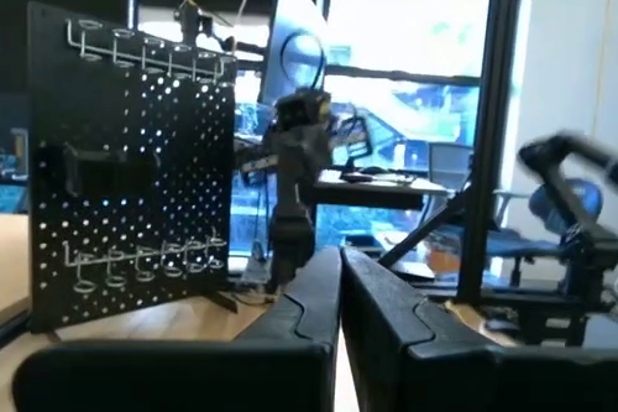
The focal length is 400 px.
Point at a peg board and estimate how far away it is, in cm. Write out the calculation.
Location: (132, 102)
Endpoints: (132, 31), (132, 309)
Size in pixels = 309 − 31 = 278 px
Real size ≈ 38.7 cm
Depth = focal length × real size / size in pixels = 400 × 38.7 / 278 = 55.7 cm
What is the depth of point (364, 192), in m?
1.082
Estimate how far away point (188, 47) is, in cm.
59.1
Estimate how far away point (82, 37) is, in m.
0.496
